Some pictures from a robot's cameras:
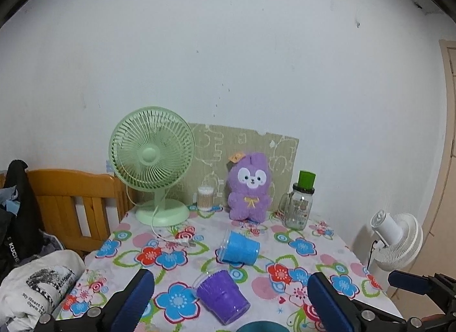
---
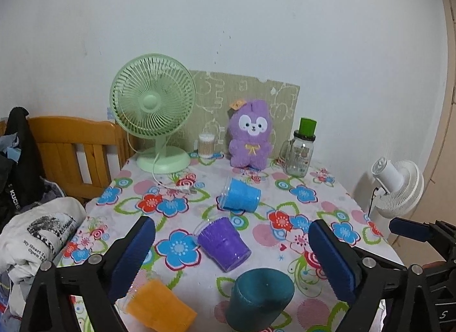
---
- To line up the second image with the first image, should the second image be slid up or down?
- Down.
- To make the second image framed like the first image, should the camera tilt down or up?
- Up.
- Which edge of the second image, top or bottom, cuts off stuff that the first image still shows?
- Top.
